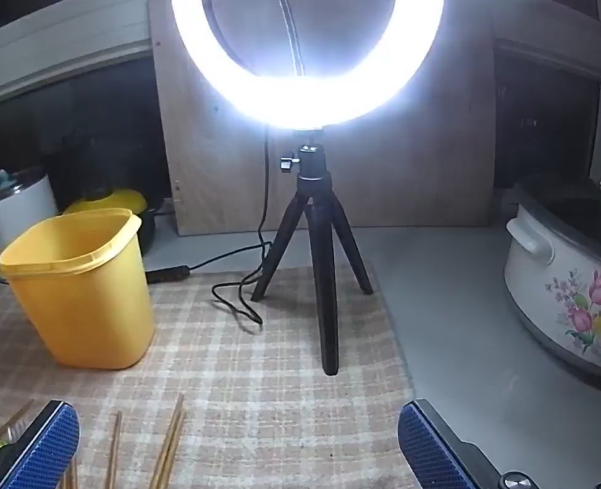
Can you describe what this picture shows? A glowing ring light on a black stand sits on a checked cloth, with a yellow container to its left, a floral-patterned pot to its right and thin wooden sticks in front.
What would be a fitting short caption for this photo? Ring light on a kitchen counter
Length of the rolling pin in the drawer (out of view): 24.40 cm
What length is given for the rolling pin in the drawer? 24.40 cm
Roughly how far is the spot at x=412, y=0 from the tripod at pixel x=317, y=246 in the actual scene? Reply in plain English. Looks like 224 millimeters.
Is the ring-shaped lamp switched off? No, the lamp is shining brightly.
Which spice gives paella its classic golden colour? Saffron
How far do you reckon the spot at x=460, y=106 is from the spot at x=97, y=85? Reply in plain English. Around 641 millimeters.
